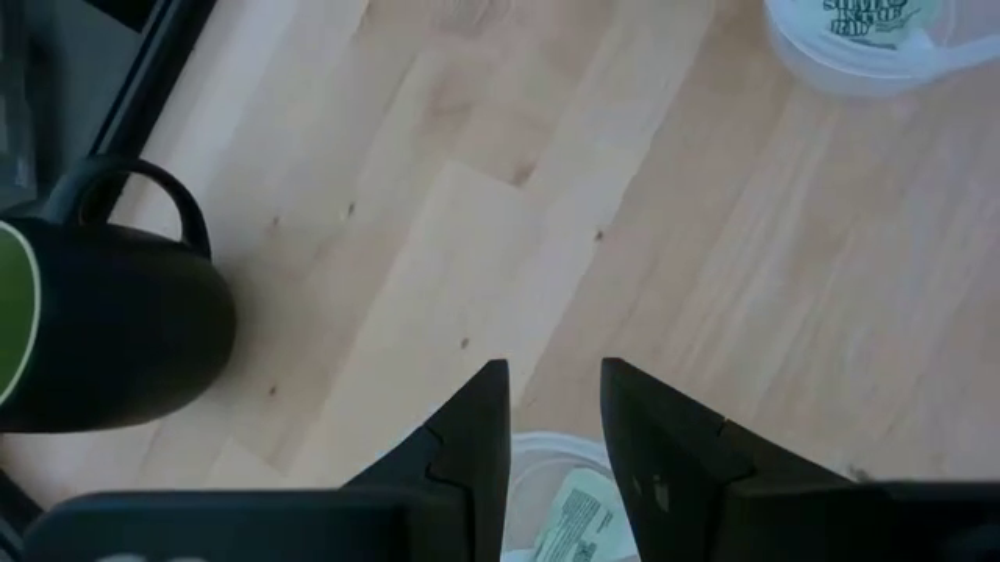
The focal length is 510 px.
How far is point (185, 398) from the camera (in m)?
0.26
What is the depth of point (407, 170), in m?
0.28
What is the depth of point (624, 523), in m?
0.22
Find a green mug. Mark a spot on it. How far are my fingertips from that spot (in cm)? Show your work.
Where the fingertips would meet: at (551, 374), depth: about 11.0 cm
Green mug: at (110, 328), depth: about 21.4 cm
Ahead = object depth - fingertip depth = 21.4 - 11.0 = 10.4 cm
Right of the fingertips: about -17.8 cm
Down from the fingertips: about -0.1 cm
Distance = sqrt(ahead^2 + right^2 + down^2) = sqrt(10.4^2 + (-17.8)^2 + (-0.1)^2) = 20.6 cm
